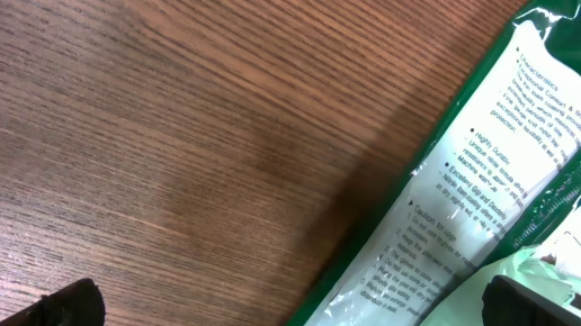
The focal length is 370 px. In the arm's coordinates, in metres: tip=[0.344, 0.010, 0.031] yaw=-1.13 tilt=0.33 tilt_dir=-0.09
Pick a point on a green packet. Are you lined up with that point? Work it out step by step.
Green packet: pixel (532, 111)
Where the gripper would land: (272, 241)
Offset right in the picture ≈ 0.101 m
Offset up in the picture ≈ 0.050 m
Picture right, in the arm's axes = (cos(yaw), sin(yaw)) = (cos(-1.13), sin(-1.13)) = (0.427, -0.904)
Picture up, in the arm's axes = (-sin(yaw), cos(yaw)) = (0.904, 0.427)
Move = offset right × picture right + offset up × picture up = 0.101 × (0.427, -0.904) + 0.050 × (0.904, 0.427) = (0.088, -0.070) m
Goal = tip + move = (0.344, 0.010) + (0.088, -0.070) = (0.432, -0.060) m
Distance to move = √(0.088² + (-0.070)²) = 0.112 m
Lined up (within 0.02 m)? 0.112 ≥ 0.02, so no
